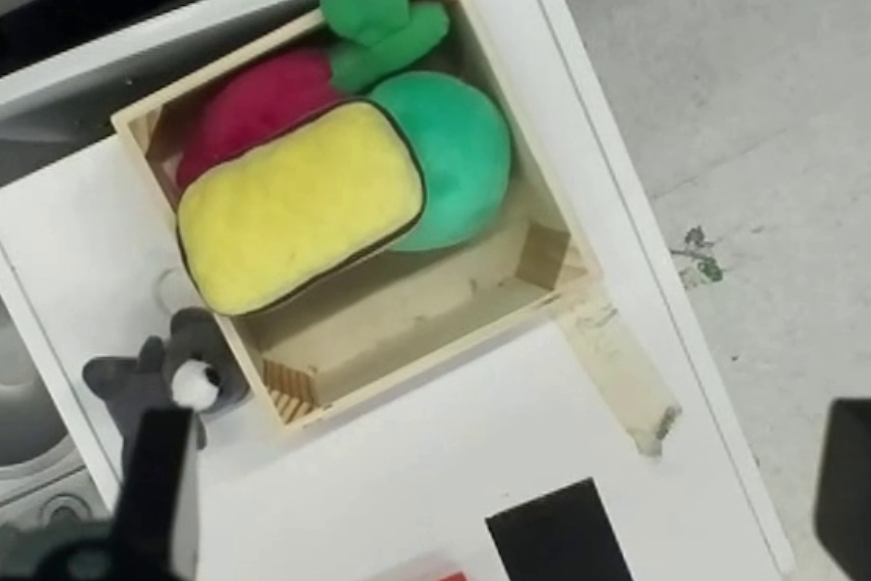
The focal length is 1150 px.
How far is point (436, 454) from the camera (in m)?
0.478
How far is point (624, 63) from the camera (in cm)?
125.1
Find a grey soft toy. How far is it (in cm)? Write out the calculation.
Pixel: (179, 375)
Opposite edges: (110, 412), (228, 346)
Span in pixels = sqrt((228 - 110)**2 + (412 - 346)**2) = 135 px
Real span ~ 5.3 cm
Distance = focal length * real span / span in pixels = 1150 * 5.3 / 135 = 45.1 cm
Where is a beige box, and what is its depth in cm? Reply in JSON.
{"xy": [403, 312], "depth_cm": 46.5}
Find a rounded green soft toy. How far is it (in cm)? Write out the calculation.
Pixel: (444, 111)
Opposite edges: (433, 72), (456, 243)
Span in pixels = sqrt((456 - 433)**2 + (243 - 72)**2) = 173 px
Real span ~ 6.0 cm
Distance = focal length * real span / span in pixels = 1150 * 6.0 / 173 = 39.9 cm
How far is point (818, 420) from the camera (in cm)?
130.8
